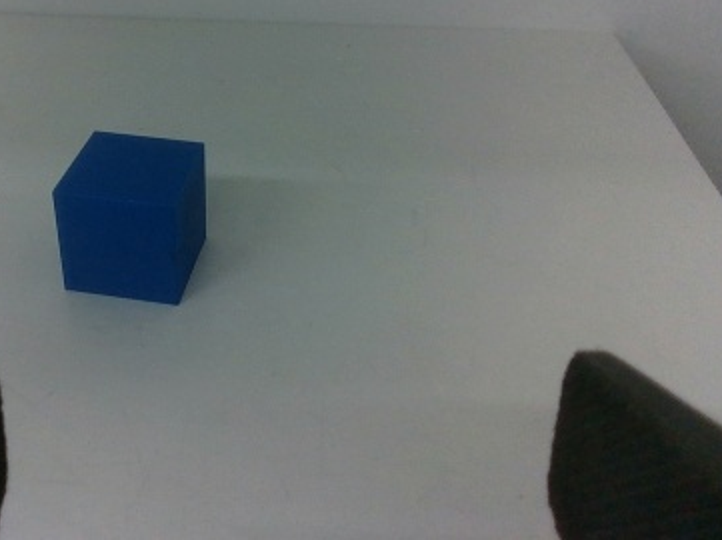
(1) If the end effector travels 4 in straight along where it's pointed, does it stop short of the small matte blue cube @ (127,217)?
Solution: yes
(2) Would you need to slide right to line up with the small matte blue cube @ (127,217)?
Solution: no
